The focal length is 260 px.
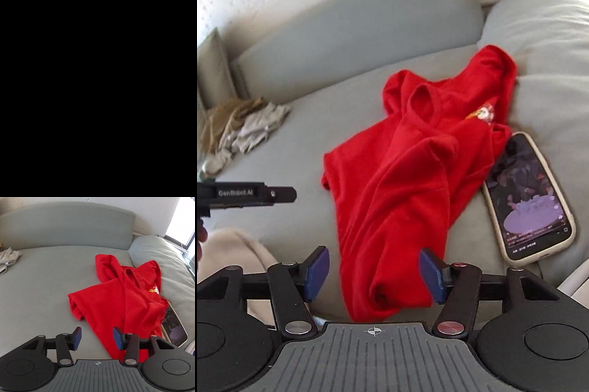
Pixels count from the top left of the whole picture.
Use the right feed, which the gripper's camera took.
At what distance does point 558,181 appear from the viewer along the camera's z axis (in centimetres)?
24.4

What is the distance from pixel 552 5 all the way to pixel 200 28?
1.298 meters

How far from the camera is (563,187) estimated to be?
0.776 feet

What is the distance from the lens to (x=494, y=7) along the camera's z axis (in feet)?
1.634

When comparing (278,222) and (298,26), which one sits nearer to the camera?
(278,222)

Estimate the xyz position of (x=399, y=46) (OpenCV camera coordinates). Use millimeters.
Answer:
(21, -406, 618)

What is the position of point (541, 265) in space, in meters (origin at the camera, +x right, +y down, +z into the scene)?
(0.156, 0.072, 0.231)

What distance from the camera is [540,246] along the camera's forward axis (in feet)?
0.743

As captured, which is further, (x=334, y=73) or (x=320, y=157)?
(x=334, y=73)

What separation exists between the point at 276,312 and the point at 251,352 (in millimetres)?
18

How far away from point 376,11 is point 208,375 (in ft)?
2.514

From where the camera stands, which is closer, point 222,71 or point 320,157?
point 320,157

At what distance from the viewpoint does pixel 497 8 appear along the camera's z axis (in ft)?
1.597

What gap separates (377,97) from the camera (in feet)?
1.816

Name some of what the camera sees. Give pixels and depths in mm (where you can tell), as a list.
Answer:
- grey sofa seat [288,170]: 509 mm
- phone [526,194]: 262 mm
- crumpled red T-shirt [405,177]

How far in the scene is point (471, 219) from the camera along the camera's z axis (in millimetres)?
291

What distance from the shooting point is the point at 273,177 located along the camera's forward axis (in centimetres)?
51.8

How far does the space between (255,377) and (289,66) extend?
2.988 feet
